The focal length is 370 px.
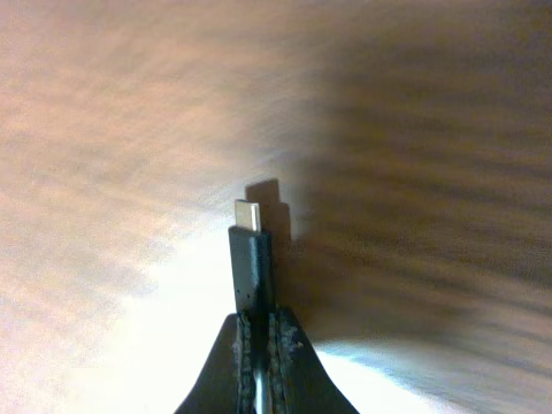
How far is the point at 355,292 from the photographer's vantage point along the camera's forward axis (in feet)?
0.298

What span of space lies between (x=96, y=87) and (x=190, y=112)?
2.8 centimetres

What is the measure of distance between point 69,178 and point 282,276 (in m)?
0.067

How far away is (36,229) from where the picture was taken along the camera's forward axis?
111 mm

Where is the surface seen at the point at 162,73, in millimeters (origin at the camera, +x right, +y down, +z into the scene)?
(-28, -33, 90)

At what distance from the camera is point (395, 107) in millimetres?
80

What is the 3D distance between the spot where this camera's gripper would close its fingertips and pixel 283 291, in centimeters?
1.6

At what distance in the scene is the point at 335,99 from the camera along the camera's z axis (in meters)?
0.083

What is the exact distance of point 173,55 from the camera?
0.089m

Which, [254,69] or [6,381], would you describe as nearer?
[254,69]

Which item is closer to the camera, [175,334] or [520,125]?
[520,125]

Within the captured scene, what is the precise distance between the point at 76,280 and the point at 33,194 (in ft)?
0.096

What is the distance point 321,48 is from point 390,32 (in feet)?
0.046

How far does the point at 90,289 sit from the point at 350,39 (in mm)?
100

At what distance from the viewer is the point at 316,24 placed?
0.080 m

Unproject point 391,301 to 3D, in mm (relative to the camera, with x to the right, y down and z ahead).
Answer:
(27, 22, 89)

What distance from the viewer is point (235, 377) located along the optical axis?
0.063m

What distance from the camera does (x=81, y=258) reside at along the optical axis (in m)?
0.109

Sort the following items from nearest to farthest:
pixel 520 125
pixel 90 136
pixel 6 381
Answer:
pixel 520 125
pixel 90 136
pixel 6 381

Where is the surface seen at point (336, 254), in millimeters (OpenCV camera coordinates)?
(14, 11, 90)

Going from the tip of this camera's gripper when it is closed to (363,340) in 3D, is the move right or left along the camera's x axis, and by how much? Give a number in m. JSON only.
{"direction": "right", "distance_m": 0.029}

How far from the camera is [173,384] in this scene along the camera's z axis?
4.37 inches

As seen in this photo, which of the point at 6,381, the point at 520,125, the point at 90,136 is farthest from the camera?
the point at 6,381

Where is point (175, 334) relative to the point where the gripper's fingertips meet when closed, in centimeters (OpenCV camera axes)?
(-2.2, 0.3, 1.2)

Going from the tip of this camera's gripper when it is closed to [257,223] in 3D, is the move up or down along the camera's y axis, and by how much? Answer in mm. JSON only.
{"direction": "up", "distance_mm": 30}

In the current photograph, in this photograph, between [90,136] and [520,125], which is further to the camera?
[90,136]

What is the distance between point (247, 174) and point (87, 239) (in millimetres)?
55
